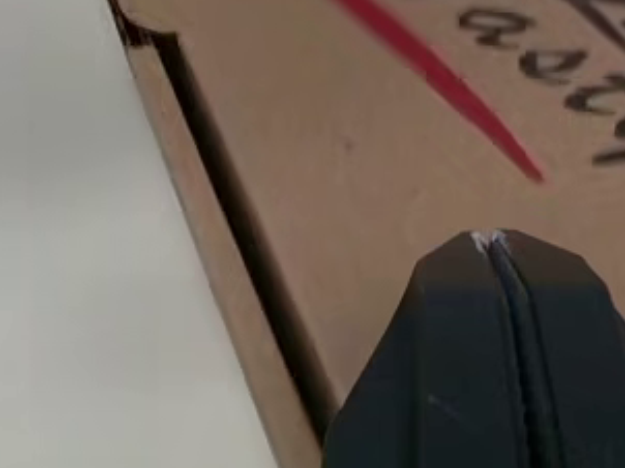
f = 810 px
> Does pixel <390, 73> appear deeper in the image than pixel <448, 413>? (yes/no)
yes
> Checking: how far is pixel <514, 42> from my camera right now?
13.1 centimeters
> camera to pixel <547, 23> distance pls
13.3 centimeters
